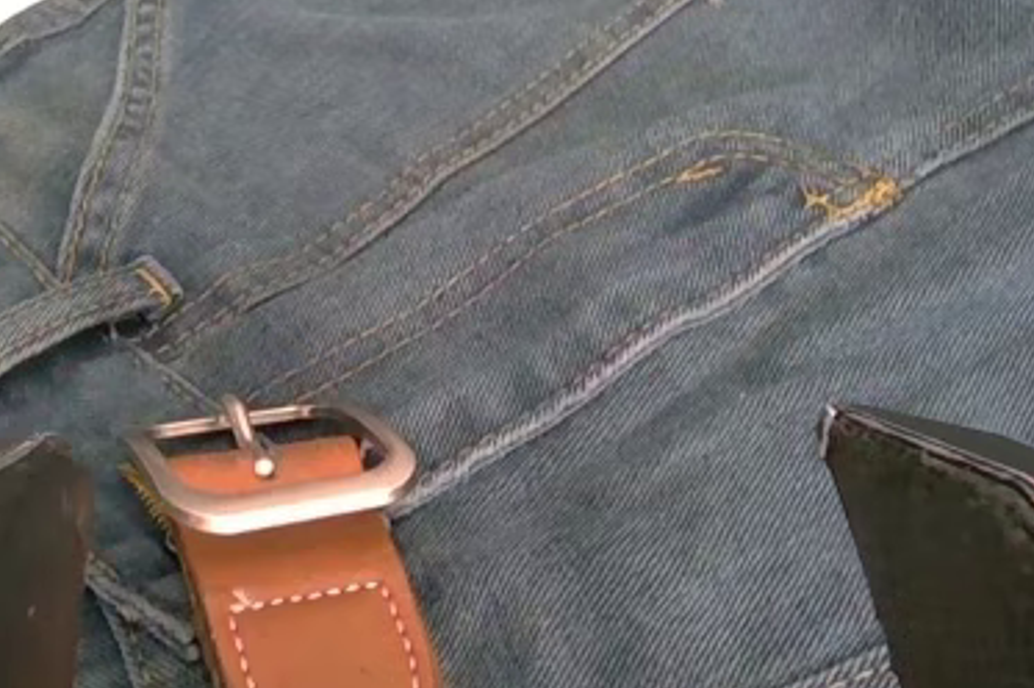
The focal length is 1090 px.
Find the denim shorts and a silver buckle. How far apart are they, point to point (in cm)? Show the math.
Denim shorts: pixel (655, 81), depth ≈ 24.7 cm
Silver buckle: pixel (281, 503), depth ≈ 15.4 cm
Offset across the image ≈ 11.3 cm
Depth offset = 24.7 − 15.4 = 9.3 cm
Straight-line distance = √(offset across the image² + depth offset²) = √(11.3² + 9.3²) = 14.6 cm
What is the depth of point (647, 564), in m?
0.168
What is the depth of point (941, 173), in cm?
21.5
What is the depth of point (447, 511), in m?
0.179
